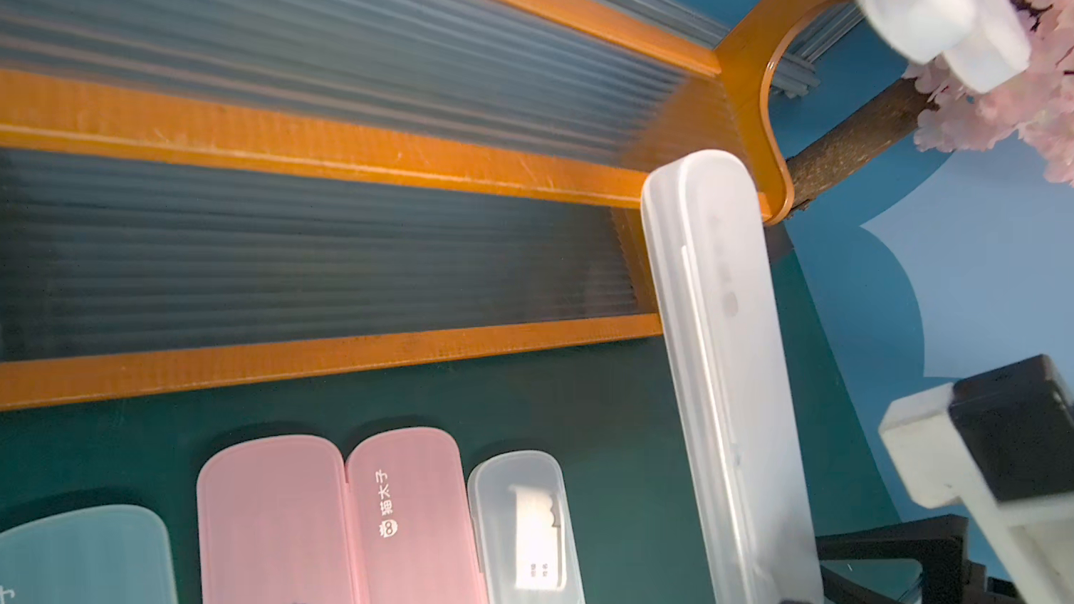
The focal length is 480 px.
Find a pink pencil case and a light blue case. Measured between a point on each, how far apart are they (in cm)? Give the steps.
Pink pencil case: pixel (347, 539), depth ≈ 27.9 cm
Light blue case: pixel (71, 580), depth ≈ 21.5 cm
Gap in the image plane ≈ 9.9 cm
Depth gap = 27.9 - 21.5 = 6.4 cm
Distance = √(gap in the image plane² + depth gap²) = √(9.9² + 6.4²) = 11.8 cm
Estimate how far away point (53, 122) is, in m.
0.143
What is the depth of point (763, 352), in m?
0.211
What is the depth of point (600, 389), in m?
0.429
